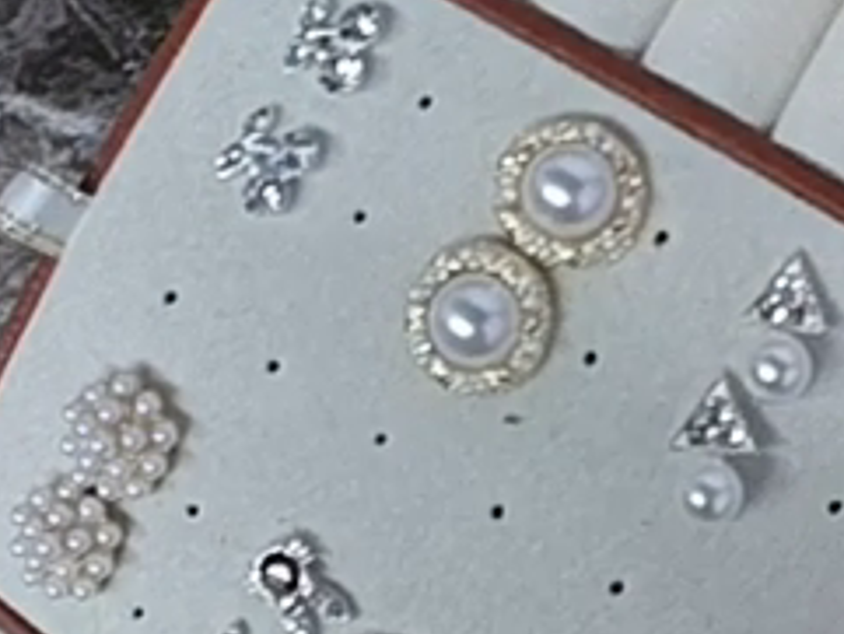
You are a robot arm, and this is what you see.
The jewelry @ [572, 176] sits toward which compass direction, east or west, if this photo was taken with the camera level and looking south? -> west
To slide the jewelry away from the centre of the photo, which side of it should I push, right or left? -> left
